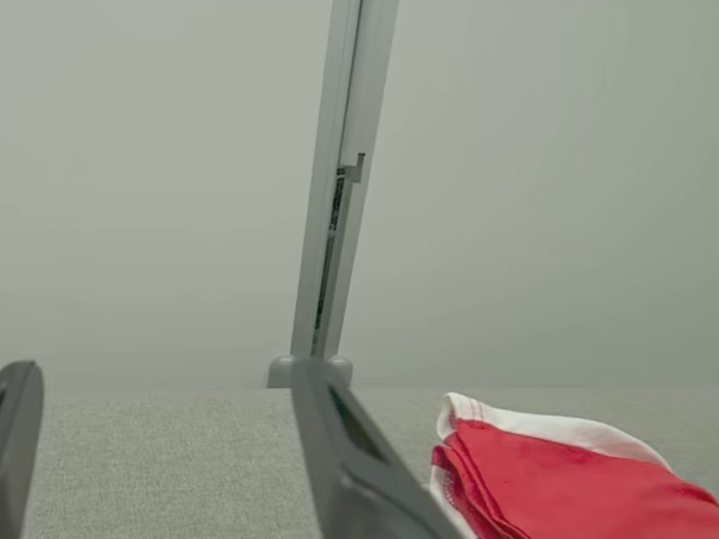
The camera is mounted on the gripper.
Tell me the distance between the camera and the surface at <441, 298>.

88.2 cm

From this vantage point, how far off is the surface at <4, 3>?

59.7 cm

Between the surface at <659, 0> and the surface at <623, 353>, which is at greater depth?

the surface at <623, 353>

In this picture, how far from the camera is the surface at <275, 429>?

41.7 cm

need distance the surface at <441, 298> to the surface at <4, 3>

63.0 cm

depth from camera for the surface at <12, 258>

67.0 cm

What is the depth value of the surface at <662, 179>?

93.2 cm

